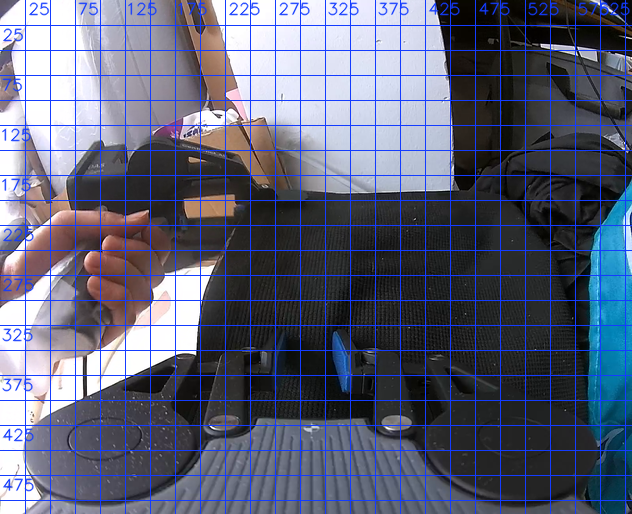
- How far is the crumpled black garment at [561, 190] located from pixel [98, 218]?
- 36 cm
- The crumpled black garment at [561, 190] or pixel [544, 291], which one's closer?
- pixel [544, 291]
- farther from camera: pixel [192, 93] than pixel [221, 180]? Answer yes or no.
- yes
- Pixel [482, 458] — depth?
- 4 cm
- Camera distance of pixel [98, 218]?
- 16 cm
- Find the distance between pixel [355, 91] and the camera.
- 28 cm
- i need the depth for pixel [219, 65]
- 53 cm
